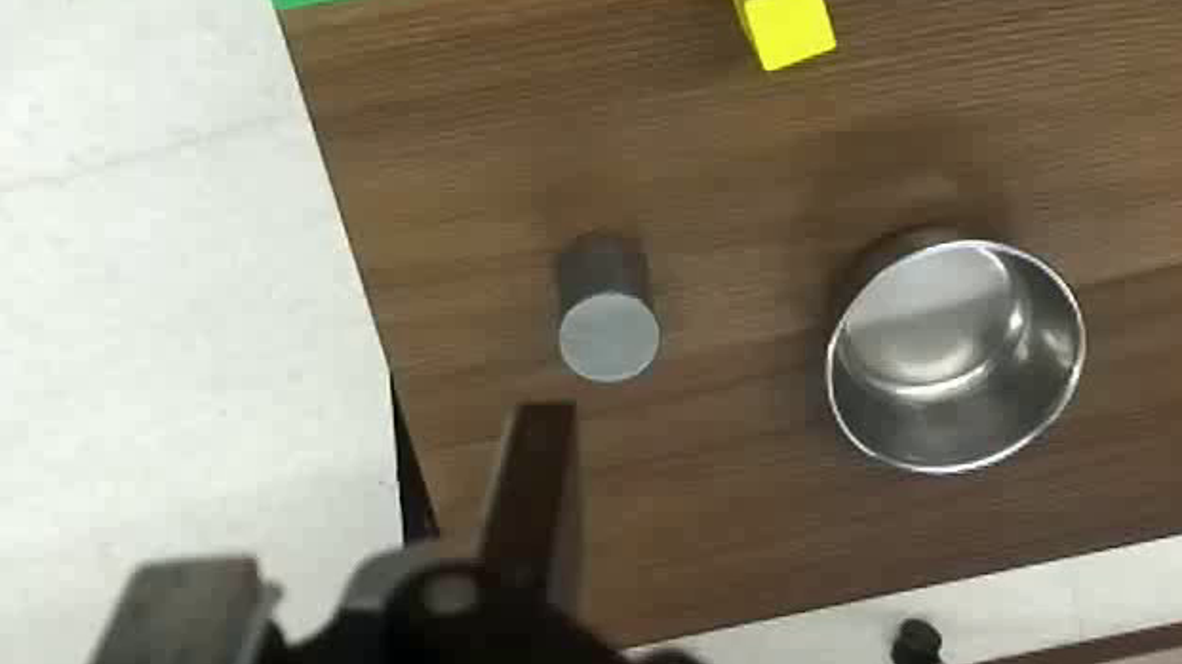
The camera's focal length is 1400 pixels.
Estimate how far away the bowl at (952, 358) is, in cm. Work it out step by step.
True size ≈ 12.4 cm
Opposite edges: (827, 356), (1083, 356)
Size in the image = 1083 - 827 = 256 px
Distance = focal length · true size / size in the image = 1400 · 12.4 / 256 = 67.8 cm
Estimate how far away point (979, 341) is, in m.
0.699
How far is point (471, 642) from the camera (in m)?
0.106
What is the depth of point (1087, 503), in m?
0.740
